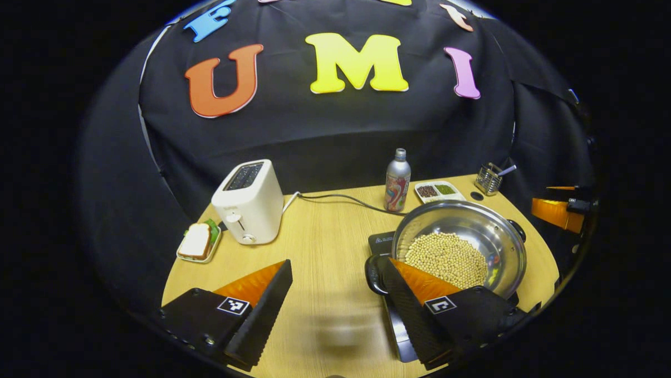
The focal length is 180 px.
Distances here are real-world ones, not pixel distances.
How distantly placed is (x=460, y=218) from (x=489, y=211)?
0.071 meters

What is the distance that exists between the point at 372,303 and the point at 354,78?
71.5 centimetres

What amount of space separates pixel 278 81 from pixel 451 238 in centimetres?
69.9

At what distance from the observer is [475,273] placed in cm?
21.0

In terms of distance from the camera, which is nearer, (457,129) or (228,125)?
(228,125)

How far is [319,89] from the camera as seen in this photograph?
1.679 feet

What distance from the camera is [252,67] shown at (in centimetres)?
42.6

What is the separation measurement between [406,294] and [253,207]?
1.123ft

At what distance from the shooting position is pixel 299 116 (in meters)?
0.555

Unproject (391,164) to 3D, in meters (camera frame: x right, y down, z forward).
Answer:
(0.143, -0.072, 0.434)

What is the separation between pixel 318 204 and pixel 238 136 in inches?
15.68

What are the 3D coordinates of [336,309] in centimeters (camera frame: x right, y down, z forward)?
(0.0, 25.5, 26.3)

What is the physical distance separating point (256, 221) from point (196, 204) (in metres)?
0.524

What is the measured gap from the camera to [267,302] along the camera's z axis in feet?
0.280

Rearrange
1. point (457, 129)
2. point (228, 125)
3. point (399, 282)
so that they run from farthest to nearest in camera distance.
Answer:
point (457, 129) > point (228, 125) > point (399, 282)

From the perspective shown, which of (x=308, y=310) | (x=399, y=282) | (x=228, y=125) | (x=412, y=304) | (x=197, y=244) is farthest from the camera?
(x=228, y=125)

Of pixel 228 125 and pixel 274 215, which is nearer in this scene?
pixel 274 215

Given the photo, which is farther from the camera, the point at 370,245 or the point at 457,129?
the point at 457,129

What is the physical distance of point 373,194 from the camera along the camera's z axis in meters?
0.560

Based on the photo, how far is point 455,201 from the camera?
30.2 cm

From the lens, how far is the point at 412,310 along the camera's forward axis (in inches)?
2.93

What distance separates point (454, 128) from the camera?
1.966ft

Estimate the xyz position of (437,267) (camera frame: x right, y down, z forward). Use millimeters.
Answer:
(176, 155, 245)
